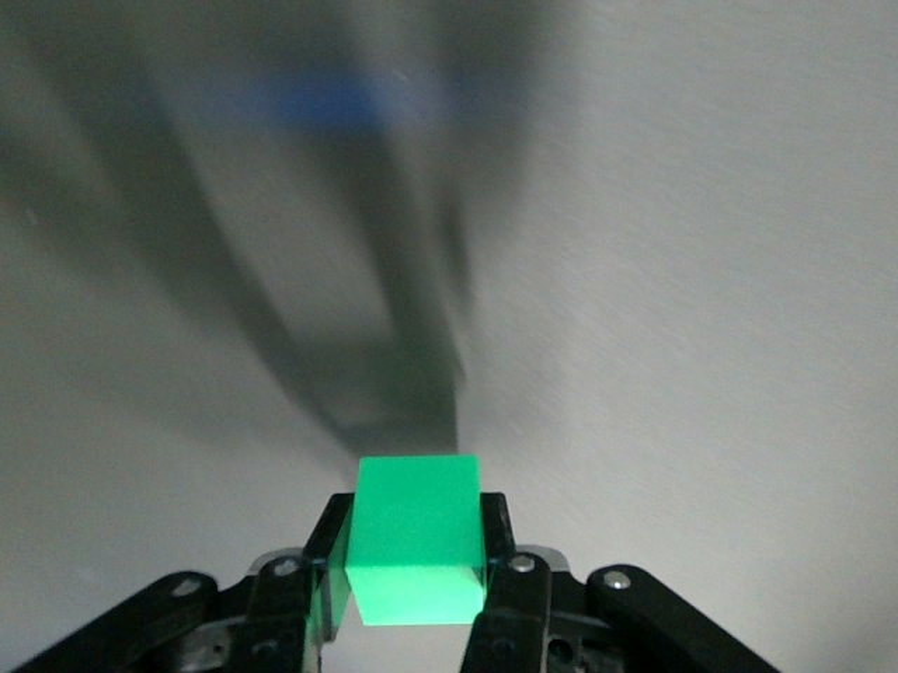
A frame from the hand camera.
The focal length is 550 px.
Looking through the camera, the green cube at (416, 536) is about 13.5 cm away.
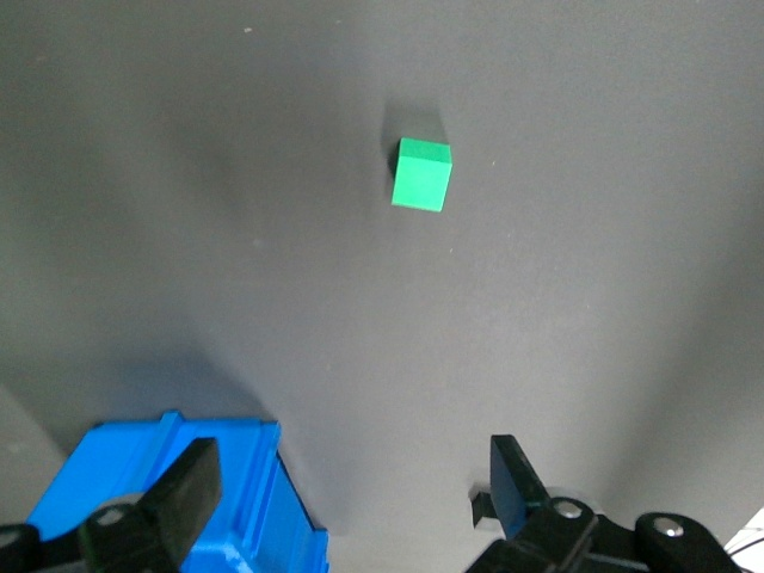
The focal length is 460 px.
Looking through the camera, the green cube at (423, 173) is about 30.5 cm away.
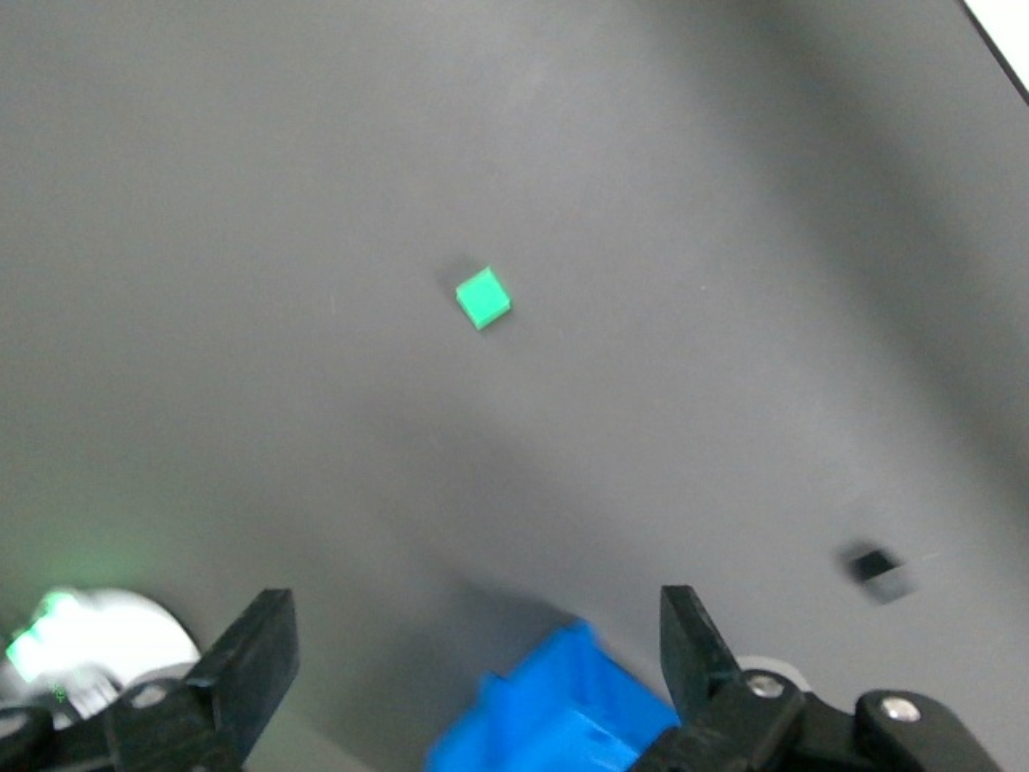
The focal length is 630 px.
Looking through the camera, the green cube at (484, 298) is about 55.4 cm away.
